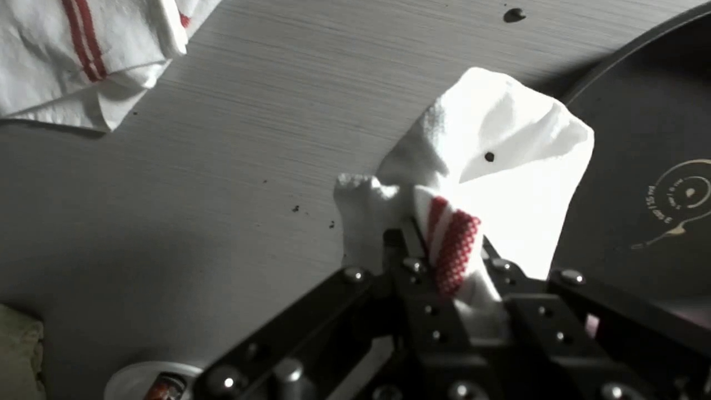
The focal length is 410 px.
| the dark pan located at (622,145) camera distance (cm) | 32.6 |
| distance from camera to the towel located at (516,216) (cm) | 17.2 |
| point (597,315) depth value (cm) | 11.0 |
| point (617,78) depth from viewpoint (cm) | 30.6 |
| range to point (306,158) (cm) | 37.0 |
| depth at point (649,186) (cm) | 33.7 |
